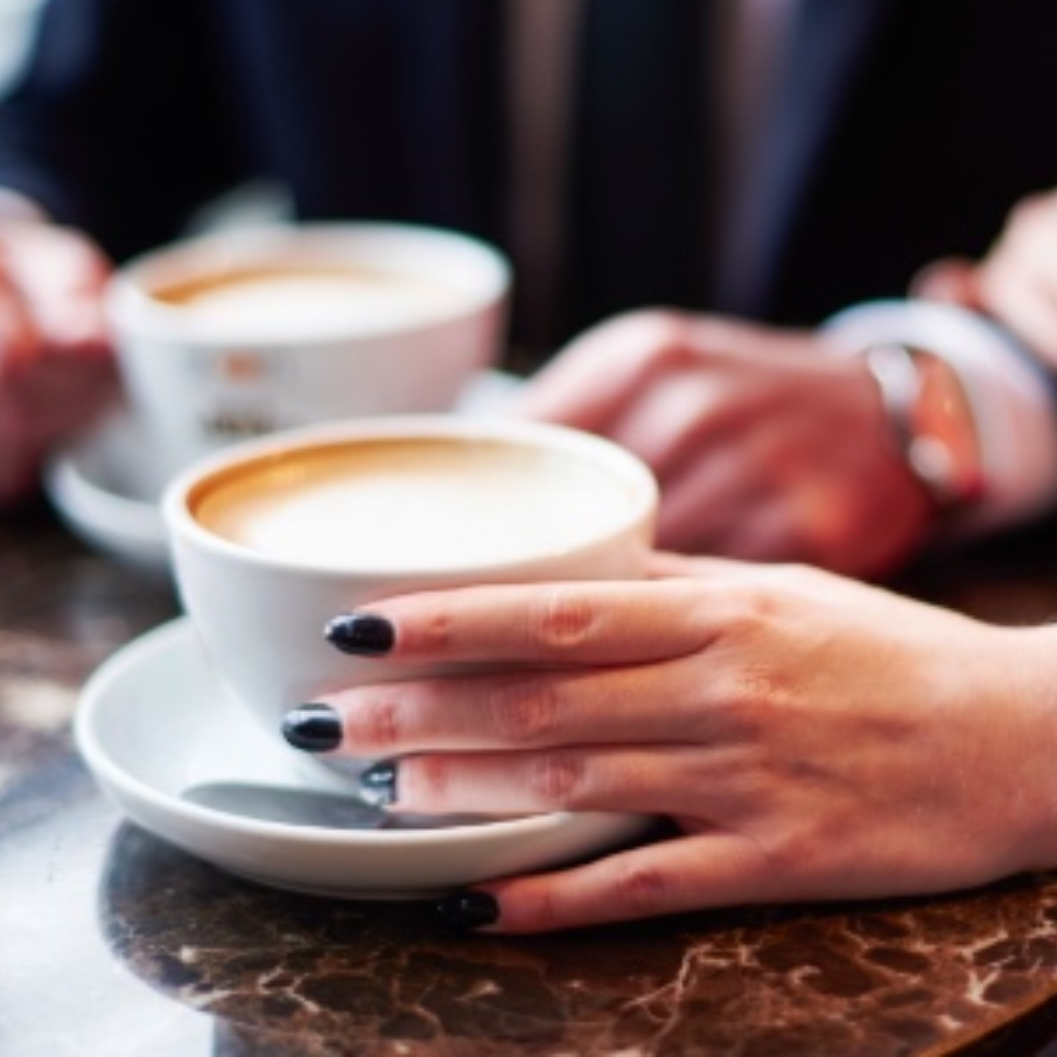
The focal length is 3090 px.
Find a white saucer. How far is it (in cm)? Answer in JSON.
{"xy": [218, 740], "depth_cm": 68.9}
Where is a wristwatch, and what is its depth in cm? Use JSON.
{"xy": [929, 421], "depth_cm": 85.8}
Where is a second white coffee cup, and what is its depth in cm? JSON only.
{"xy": [302, 330], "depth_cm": 82.6}
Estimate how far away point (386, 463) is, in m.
0.71
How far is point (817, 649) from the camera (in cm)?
64.8
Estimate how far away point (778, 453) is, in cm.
82.2
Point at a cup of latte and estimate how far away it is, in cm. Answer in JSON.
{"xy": [383, 537], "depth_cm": 66.9}
